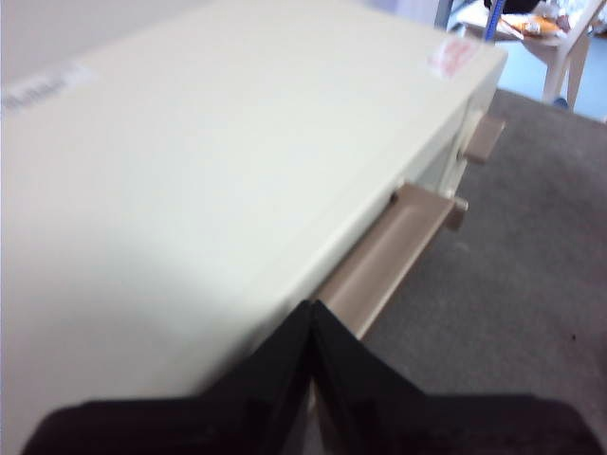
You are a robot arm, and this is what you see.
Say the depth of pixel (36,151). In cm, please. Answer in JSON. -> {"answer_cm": 19.5}
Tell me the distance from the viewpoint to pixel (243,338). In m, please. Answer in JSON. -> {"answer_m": 0.138}
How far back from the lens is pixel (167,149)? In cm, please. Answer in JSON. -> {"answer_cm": 19.8}
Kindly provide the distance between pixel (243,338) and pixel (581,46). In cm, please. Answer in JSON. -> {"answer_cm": 195.9}
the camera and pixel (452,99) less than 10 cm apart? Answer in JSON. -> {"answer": false}
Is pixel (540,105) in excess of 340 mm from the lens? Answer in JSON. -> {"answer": true}
